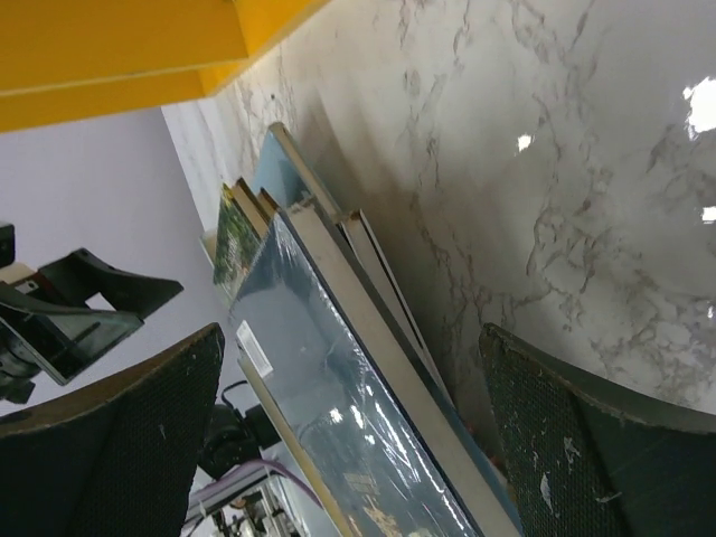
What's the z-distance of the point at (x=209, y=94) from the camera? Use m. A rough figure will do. roughly 0.46 m
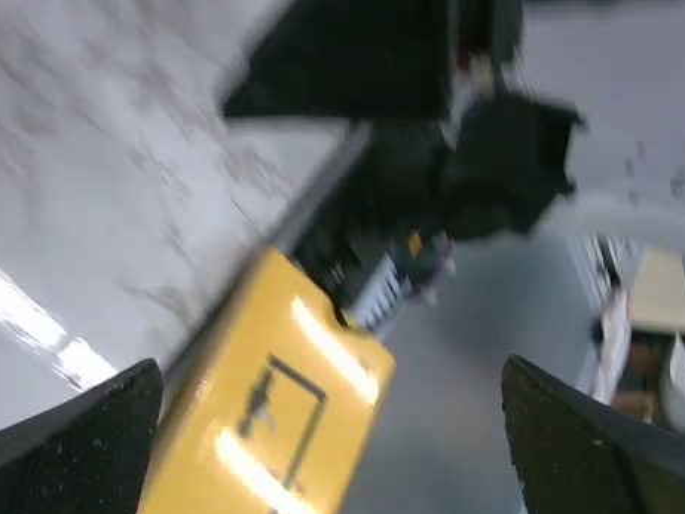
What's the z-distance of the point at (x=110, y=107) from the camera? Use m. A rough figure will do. roughly 0.30 m
